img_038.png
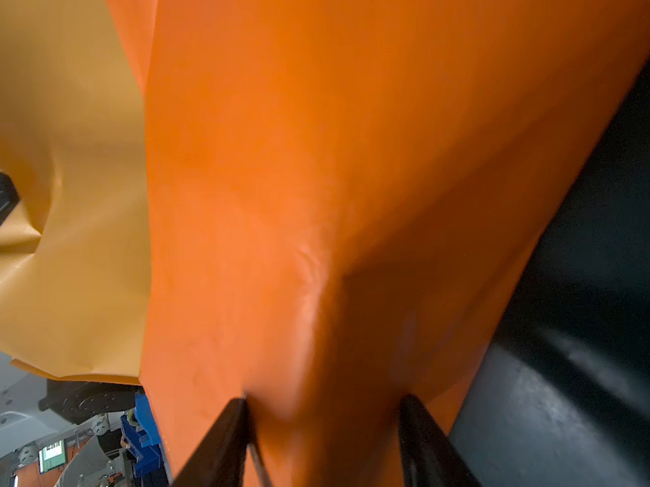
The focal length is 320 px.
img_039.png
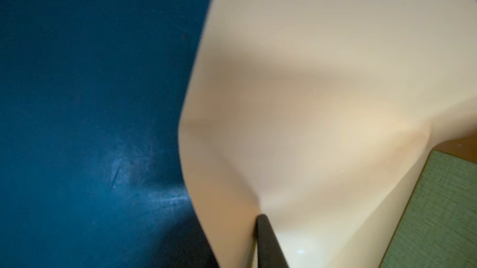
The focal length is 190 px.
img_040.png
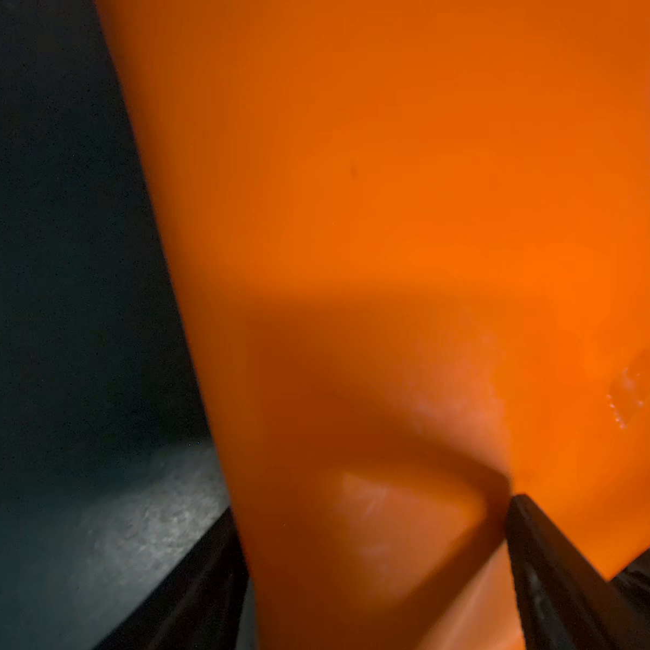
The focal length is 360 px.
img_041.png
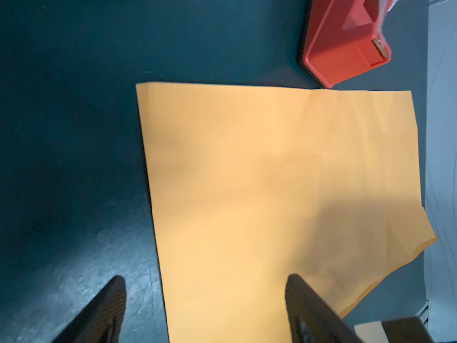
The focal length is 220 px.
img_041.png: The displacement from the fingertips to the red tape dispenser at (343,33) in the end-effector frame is 5.1 in to the right, 3.8 in up and 6.5 in forward.
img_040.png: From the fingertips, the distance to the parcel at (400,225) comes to 2.8 in.
